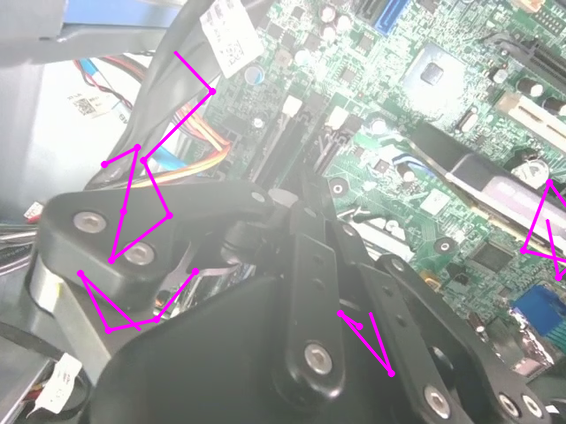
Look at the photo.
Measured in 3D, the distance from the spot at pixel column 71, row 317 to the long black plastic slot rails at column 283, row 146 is 0.123 m.
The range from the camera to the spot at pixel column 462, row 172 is 0.115 m.
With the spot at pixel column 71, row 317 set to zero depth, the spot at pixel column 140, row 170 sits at 0.070 m.
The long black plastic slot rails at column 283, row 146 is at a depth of 0.173 m.
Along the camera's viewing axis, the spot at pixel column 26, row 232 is 0.141 m out.
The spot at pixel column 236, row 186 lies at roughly 0.117 m from the camera.
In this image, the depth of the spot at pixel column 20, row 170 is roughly 0.212 m.
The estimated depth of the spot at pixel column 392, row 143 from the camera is 0.180 m.
